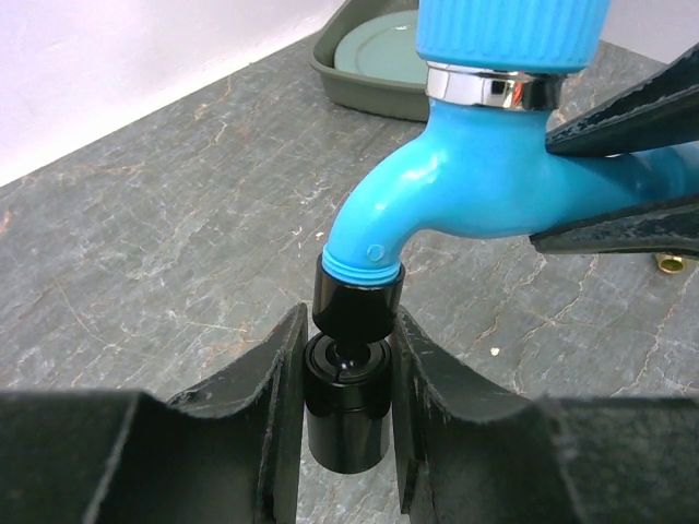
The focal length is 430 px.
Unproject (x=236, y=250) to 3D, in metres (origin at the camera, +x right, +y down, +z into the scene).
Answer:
(-0.122, -0.013, 0.438)

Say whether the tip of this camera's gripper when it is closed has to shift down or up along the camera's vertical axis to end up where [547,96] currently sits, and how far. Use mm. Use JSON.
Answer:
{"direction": "up", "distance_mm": 53}

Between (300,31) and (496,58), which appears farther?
(300,31)

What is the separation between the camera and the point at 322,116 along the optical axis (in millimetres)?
553

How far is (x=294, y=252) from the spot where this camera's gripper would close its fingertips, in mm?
288

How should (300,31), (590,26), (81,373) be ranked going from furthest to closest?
(300,31) > (81,373) > (590,26)

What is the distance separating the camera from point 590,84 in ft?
1.756

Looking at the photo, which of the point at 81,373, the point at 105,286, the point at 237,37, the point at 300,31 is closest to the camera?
the point at 81,373

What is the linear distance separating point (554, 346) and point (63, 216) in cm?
53.8

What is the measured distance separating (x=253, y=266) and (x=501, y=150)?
1.181ft

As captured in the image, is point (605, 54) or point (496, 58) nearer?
point (496, 58)

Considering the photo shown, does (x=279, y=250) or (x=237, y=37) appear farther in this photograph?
(x=237, y=37)

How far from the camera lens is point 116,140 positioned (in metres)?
0.571

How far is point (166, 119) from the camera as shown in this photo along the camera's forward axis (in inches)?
23.09

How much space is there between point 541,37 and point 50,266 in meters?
0.521

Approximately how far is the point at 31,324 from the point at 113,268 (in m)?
0.089

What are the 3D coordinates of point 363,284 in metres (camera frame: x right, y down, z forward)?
(0.002, 0.005, 0.103)

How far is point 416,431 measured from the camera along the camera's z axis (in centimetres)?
3.3

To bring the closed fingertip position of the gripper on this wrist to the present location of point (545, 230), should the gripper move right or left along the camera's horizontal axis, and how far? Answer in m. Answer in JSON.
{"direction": "right", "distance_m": 0.050}

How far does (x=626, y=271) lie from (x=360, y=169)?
11.15 inches

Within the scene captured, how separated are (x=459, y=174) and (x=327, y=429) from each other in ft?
0.217

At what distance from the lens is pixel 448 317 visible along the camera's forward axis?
37.1 cm

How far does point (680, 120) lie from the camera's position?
86mm

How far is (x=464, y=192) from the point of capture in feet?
0.307

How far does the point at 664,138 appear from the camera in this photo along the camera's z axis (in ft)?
0.308

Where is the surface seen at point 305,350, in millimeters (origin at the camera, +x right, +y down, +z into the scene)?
(-13, 23, 114)

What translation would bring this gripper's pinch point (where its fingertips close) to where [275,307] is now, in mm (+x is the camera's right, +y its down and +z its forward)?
(-72, 22, 245)
